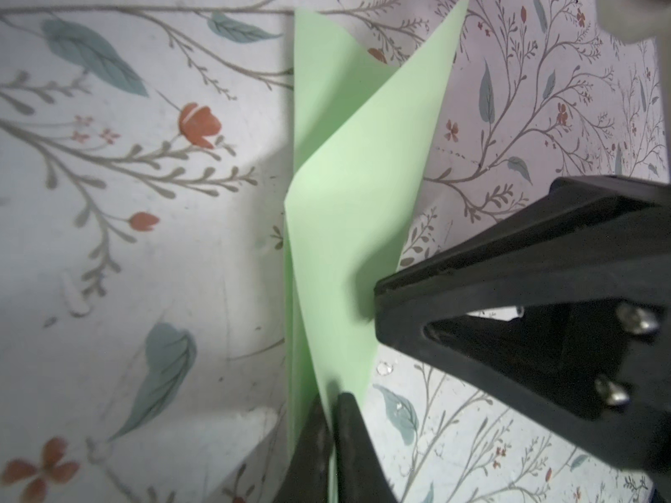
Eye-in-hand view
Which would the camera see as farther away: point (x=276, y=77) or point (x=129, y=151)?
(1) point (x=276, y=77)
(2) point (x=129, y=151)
(1)
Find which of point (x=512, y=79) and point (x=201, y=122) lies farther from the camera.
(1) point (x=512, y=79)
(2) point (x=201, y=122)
(1)
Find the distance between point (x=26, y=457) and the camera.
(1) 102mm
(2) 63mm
(2)
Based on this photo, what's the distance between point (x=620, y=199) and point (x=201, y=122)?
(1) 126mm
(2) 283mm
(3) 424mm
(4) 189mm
(1)
